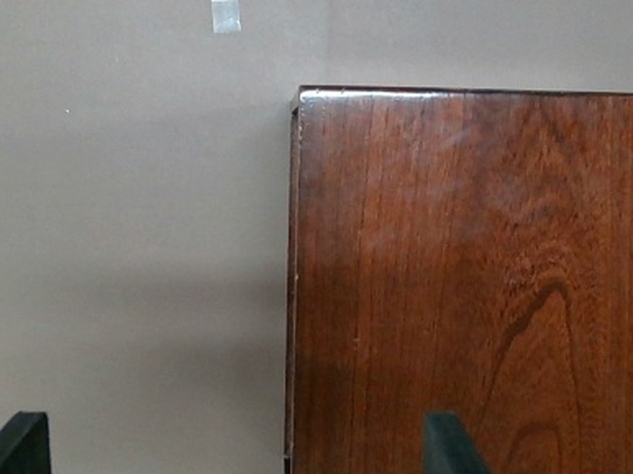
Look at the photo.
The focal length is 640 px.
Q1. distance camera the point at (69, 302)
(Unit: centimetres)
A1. That's 58.4 centimetres.

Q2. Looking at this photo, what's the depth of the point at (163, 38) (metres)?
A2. Roughly 0.549 metres.

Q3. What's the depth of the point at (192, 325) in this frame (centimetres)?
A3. That's 59.6 centimetres.

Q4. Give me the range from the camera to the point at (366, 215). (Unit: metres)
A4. It's 0.377 metres away.

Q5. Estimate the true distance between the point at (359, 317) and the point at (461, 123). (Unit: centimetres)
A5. I'd say 12.9 centimetres.

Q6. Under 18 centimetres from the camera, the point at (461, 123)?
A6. no

